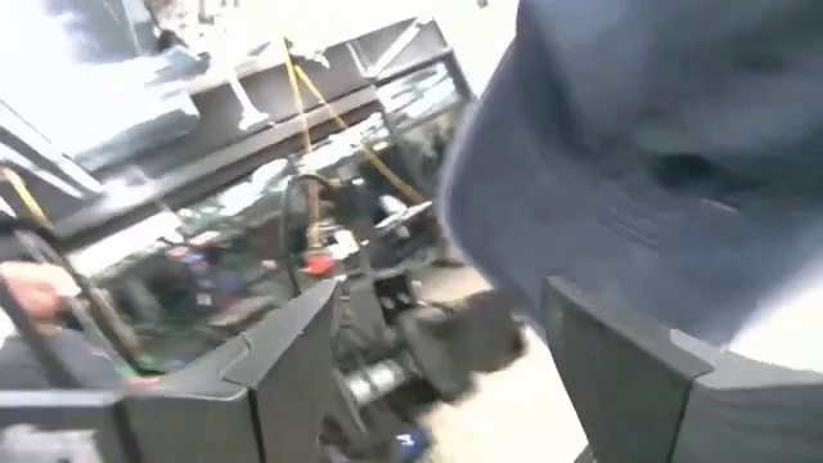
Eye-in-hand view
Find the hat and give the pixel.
(643, 154)
